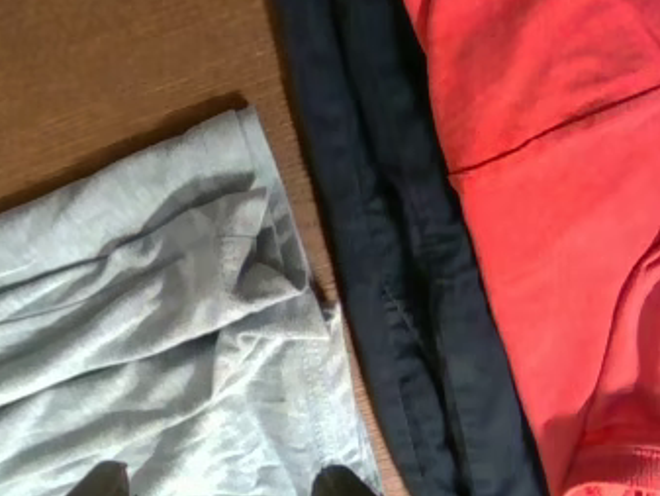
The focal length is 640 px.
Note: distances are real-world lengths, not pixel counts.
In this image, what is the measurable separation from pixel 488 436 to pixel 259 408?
0.096 meters

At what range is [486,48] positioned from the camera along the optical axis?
0.228 m

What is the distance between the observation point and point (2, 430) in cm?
26.2

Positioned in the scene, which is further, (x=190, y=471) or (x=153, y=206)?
(x=190, y=471)

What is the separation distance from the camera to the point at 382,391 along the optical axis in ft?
0.934

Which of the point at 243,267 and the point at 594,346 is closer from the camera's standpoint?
the point at 243,267

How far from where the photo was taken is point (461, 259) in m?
0.249

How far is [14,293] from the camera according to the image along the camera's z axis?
25.2cm

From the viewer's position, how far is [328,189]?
0.256 metres

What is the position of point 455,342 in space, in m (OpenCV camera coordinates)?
(0.047, 0.037, 0.259)

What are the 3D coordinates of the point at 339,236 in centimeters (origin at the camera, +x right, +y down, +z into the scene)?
(0.3, -0.5, 26.2)

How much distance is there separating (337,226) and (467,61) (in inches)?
3.02

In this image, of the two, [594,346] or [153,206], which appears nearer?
[153,206]

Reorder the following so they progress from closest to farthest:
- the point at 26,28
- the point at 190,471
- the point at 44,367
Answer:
the point at 26,28 → the point at 44,367 → the point at 190,471

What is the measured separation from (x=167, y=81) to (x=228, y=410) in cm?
14.0

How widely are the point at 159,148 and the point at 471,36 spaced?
11.8cm

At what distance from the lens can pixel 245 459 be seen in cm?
28.3

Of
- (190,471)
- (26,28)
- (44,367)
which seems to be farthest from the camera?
(190,471)

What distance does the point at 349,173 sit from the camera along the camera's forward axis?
25.5 centimetres

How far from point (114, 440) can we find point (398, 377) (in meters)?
0.127

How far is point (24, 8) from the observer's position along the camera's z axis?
8.93 inches

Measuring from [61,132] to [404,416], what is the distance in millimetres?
190

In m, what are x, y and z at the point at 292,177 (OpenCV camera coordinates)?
(-0.016, -0.029, 0.263)
